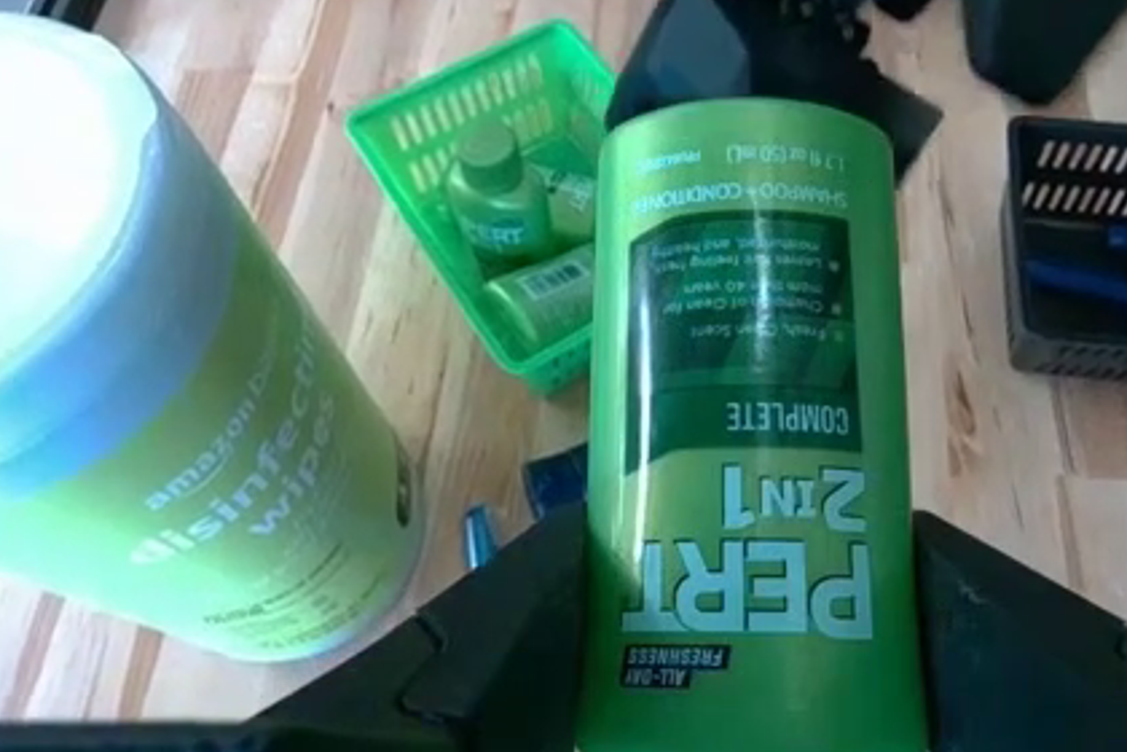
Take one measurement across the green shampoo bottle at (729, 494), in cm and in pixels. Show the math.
Actual size ≈ 3.8 cm
Opposite edges: (588, 494), (908, 494)
Size in pixels = 908 - 588 = 320 px
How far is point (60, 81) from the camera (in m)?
0.17
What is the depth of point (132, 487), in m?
0.18
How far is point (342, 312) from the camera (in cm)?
40.1
